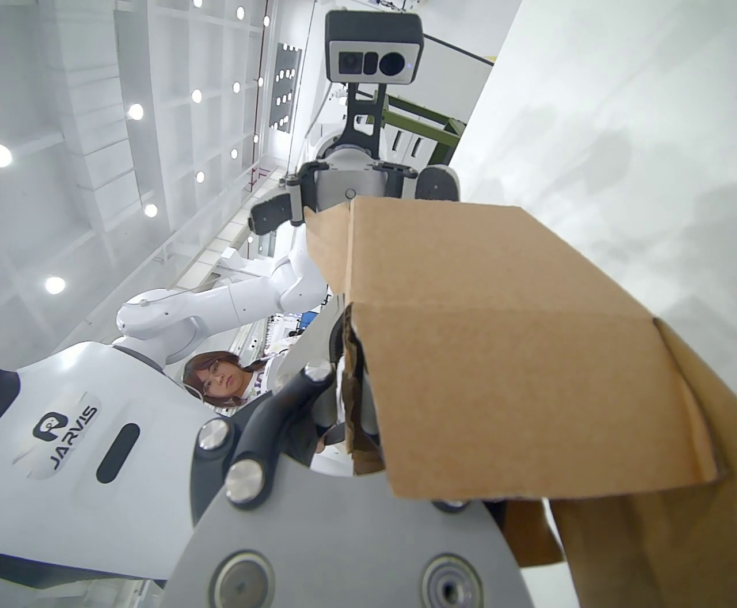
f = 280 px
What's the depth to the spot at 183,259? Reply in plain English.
Maybe 16.7 ft.
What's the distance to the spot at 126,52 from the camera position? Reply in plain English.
Roughly 11.8 ft from the viewpoint.
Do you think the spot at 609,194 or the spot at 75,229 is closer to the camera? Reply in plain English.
Pretty sure it's the spot at 609,194.
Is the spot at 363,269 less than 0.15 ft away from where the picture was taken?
no
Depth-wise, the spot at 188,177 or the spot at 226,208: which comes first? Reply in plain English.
The spot at 188,177 sits closer.
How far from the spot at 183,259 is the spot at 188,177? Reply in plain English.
About 5.1 ft.
